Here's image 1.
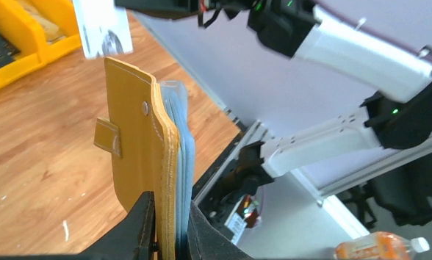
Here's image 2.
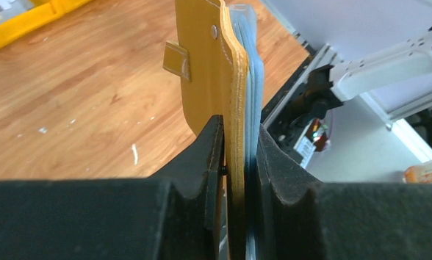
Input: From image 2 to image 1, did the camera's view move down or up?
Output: up
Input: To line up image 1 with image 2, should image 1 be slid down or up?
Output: up
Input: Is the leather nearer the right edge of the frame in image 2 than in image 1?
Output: yes
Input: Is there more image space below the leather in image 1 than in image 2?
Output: no
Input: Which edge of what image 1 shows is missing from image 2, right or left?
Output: right
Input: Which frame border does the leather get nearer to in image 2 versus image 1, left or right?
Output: right
